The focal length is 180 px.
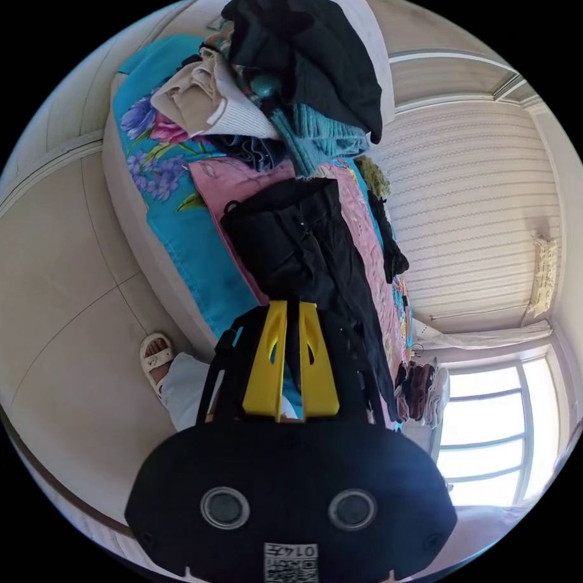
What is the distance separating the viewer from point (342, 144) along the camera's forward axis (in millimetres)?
258

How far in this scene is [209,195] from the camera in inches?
8.31

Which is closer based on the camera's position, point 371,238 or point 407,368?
point 371,238

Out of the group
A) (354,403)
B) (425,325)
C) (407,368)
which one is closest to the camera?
(354,403)

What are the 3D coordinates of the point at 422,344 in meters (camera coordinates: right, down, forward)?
(2.042, 0.797, 2.248)

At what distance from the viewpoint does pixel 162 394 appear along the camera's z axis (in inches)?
18.12

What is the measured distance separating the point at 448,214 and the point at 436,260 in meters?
0.633

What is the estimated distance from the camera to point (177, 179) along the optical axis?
0.195 metres

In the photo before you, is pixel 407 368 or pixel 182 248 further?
pixel 407 368

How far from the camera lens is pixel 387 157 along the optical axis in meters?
1.598

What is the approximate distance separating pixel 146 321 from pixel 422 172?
272.8 centimetres

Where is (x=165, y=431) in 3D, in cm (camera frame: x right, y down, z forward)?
(-52.7, 55.9, 48.2)

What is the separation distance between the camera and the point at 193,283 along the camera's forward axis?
248mm

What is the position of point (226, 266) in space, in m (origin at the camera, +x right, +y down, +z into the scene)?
(-0.096, -0.037, 0.253)

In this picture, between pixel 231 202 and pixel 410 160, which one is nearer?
pixel 231 202

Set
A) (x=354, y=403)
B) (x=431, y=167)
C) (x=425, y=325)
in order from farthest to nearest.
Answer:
(x=425, y=325) → (x=431, y=167) → (x=354, y=403)

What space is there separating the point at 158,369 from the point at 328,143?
82.8 centimetres

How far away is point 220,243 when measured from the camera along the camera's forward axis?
0.244 m

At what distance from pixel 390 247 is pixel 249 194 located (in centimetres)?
115.7

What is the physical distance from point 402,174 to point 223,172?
233.0 centimetres

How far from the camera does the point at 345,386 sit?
0.216 feet

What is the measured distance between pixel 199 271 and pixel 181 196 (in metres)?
0.111

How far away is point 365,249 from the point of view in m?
0.680
